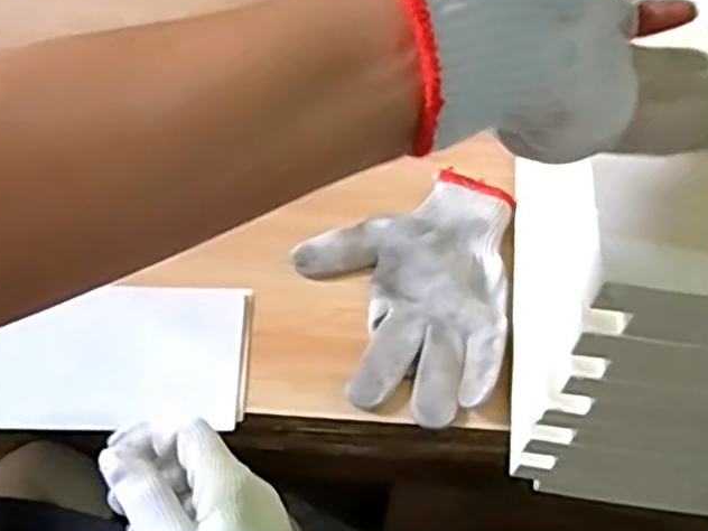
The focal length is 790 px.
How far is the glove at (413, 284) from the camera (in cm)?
54.4
